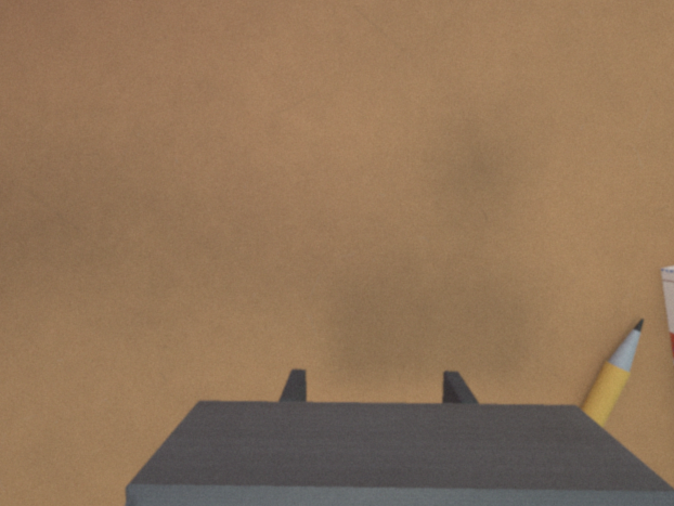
Depth estimate for the surface at x=146, y=312, please. [m] Format: JSON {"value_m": 0.243}
Depth estimate for the marker at x=612, y=378, please. [m] Format: JSON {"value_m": 0.226}
Depth estimate for the surface at x=587, y=271, please. [m] Format: JSON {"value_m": 0.235}
Depth estimate for the surface at x=207, y=63, please. [m] Format: JSON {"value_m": 0.233}
Depth estimate for the surface at x=98, y=366, please. [m] Format: JSON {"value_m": 0.246}
Depth estimate for the surface at x=152, y=164, please. [m] Format: JSON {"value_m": 0.237}
is the camera less than 0.5 m away from the surface at x=396, y=0
Format: JSON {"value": true}
Tell me the distance from the viewpoint to the surface at x=108, y=469. [m] Format: JSON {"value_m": 0.251}
